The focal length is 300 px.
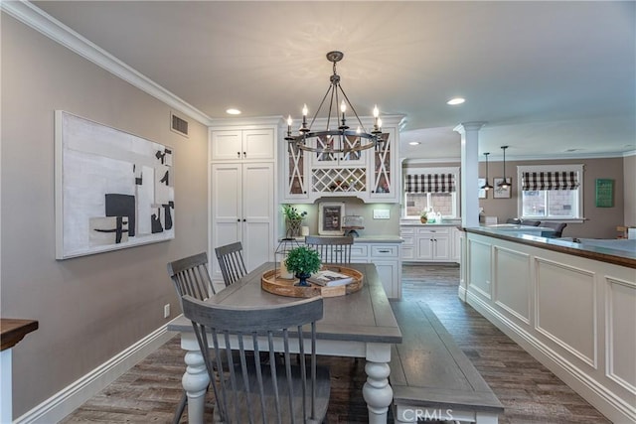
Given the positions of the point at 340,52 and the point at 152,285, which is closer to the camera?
the point at 340,52

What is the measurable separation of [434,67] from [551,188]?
618 cm

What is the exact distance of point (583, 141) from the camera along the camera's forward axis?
17.6 feet

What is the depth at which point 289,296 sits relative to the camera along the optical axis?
182 centimetres

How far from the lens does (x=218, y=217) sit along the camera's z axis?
3879 millimetres

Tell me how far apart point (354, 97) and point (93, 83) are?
7.23ft

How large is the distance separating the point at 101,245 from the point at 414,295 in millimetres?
3880

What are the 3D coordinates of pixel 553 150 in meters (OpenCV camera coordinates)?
(4.88, -1.28, 6.21)

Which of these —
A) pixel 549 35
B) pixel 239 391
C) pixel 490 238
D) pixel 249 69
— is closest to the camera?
pixel 239 391

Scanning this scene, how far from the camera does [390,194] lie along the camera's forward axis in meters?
3.80

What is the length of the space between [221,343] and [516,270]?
2870mm

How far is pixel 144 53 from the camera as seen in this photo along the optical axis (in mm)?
2184

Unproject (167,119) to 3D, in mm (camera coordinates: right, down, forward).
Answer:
(-1524, -936, 3031)

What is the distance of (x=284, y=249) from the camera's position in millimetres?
3758

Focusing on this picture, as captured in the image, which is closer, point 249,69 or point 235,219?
point 249,69

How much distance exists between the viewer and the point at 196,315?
1.08 metres

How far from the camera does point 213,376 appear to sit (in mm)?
1202

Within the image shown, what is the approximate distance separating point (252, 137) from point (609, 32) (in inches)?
131

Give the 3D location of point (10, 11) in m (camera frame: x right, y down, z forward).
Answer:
(-1.70, -1.11, 1.65)

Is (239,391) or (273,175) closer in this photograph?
(239,391)

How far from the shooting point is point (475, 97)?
3.08 m

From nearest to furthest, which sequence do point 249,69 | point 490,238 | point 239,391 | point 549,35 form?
point 239,391 → point 549,35 → point 249,69 → point 490,238

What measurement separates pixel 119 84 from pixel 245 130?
1.58 meters
